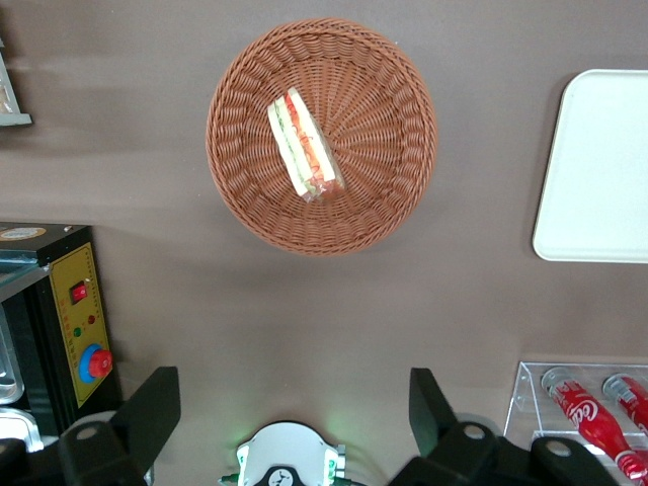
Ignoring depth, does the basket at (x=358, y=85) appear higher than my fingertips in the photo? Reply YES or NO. YES
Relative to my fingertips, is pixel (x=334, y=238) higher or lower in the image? Higher
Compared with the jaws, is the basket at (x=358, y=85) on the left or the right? Right
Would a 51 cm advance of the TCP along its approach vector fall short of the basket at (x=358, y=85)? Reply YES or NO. NO
